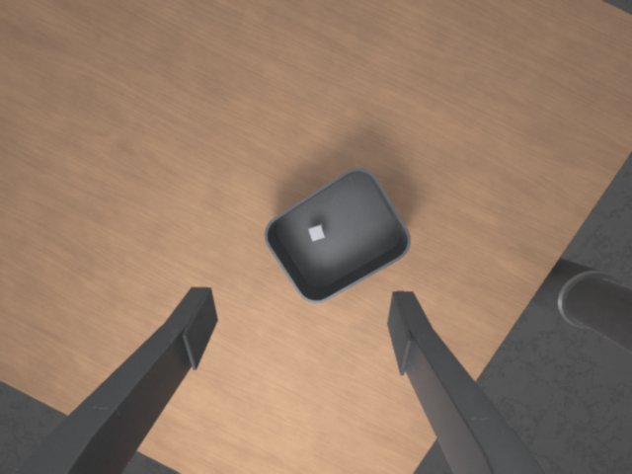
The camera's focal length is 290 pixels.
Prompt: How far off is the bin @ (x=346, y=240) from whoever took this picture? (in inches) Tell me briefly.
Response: Looks like 18.1 inches.

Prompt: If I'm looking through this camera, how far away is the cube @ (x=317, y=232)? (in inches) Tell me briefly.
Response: Estimated at 17.4 inches.

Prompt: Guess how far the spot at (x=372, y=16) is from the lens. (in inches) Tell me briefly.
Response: Looks like 16.1 inches.

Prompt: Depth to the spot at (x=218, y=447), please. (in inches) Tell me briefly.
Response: The camera is 21.6 inches from the spot at (x=218, y=447).

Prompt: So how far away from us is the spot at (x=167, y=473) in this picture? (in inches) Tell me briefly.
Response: I'd estimate 61.9 inches.

